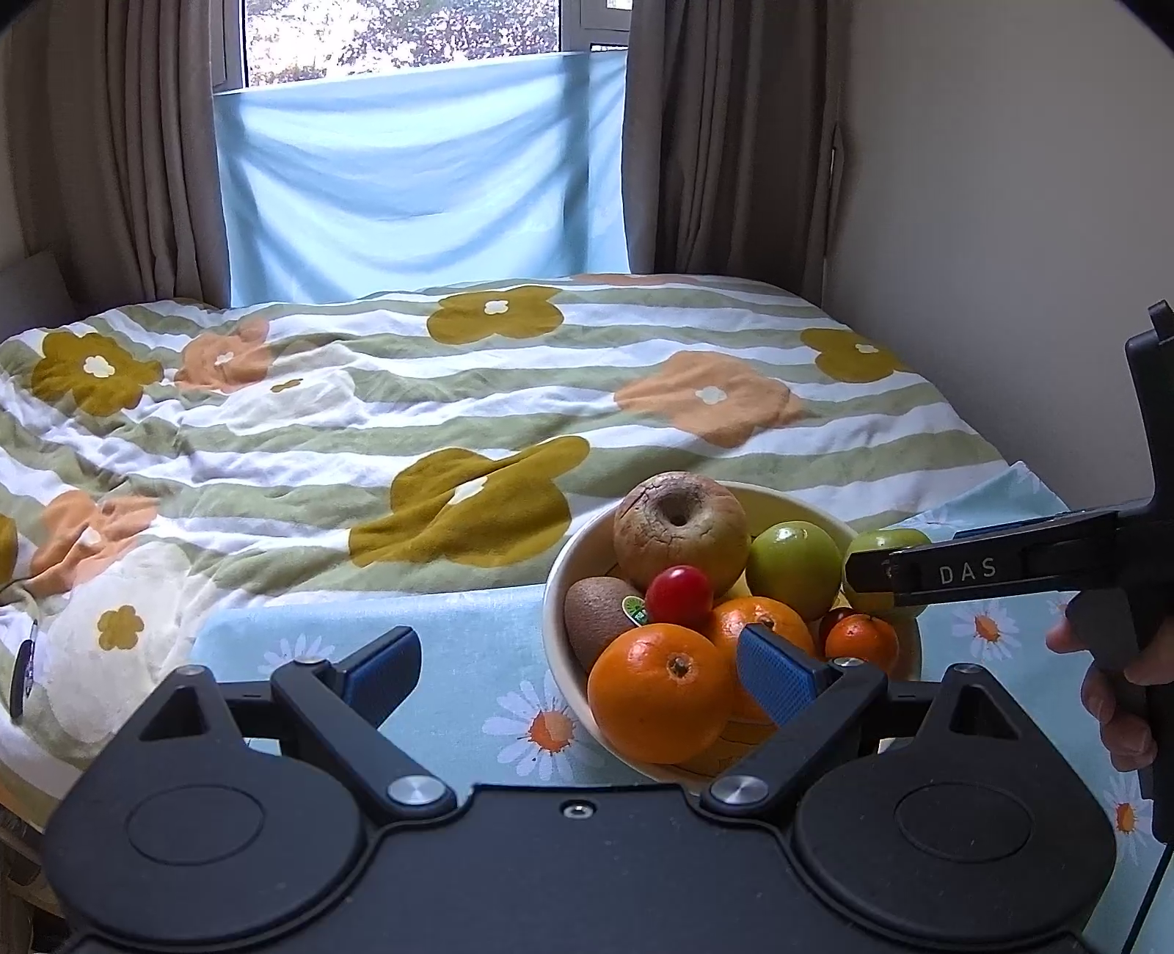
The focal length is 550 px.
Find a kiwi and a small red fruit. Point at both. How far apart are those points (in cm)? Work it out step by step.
Kiwi: pixel (593, 614), depth ~ 25.1 cm
Small red fruit: pixel (679, 594), depth ~ 23.3 cm
Gap in the image plane ~ 3.9 cm
Depth gap = 25.1 - 23.3 = 1.8 cm
Distance = sqrt(gap in the image plane**2 + depth gap**2) = sqrt(3.9**2 + 1.8**2) = 4.3 cm
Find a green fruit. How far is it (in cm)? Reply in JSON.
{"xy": [792, 564], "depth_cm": 26.0}
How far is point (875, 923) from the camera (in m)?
0.036
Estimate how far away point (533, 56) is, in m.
1.030
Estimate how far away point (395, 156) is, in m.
1.139
